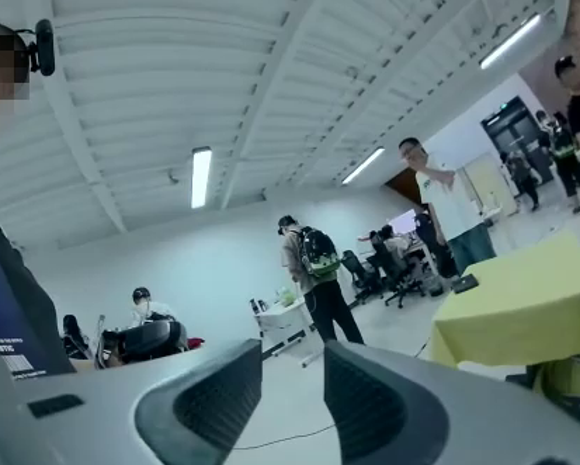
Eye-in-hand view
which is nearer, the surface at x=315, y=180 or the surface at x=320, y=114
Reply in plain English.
The surface at x=320, y=114 is nearer the lens.

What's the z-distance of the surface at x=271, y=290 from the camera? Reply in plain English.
Around 3.65 metres.

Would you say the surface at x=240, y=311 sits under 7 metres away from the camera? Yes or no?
Yes.

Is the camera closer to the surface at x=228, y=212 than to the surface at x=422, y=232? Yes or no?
No.

